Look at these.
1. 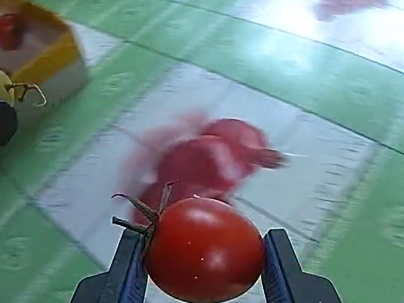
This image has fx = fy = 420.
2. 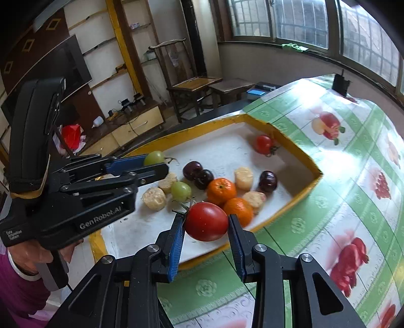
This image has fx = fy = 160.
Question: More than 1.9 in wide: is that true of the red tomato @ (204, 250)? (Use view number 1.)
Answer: No

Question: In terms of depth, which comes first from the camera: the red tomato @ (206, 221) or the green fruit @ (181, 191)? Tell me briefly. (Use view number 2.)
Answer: Going with the red tomato.

